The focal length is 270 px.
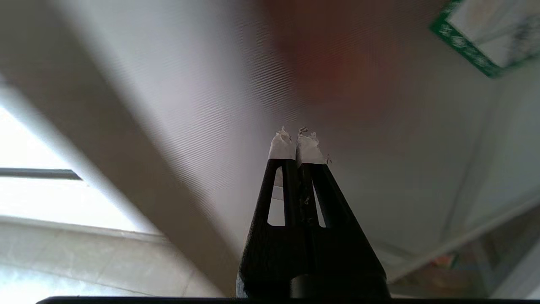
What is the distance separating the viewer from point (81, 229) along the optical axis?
6.164 ft

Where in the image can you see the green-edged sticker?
(485, 38)

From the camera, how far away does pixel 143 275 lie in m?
1.561

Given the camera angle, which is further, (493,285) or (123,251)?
(123,251)

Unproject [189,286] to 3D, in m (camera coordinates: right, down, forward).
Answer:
(-0.443, 0.716, 1.451)

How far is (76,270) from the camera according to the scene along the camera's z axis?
1.719 meters

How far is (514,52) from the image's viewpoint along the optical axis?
378 mm

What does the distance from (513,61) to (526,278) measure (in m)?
0.645

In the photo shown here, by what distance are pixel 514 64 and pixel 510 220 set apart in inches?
15.19

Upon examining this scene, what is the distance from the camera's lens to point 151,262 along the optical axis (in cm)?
160.4

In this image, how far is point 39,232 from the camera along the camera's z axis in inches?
80.06

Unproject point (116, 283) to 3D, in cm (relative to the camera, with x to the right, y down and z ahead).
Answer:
(-91.1, 76.5, 157.8)

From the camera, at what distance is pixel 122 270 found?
1627mm

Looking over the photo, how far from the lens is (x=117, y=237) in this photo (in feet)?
5.843

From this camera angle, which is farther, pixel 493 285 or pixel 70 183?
pixel 70 183

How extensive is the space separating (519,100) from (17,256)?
9.195 ft

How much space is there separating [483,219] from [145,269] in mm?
1648
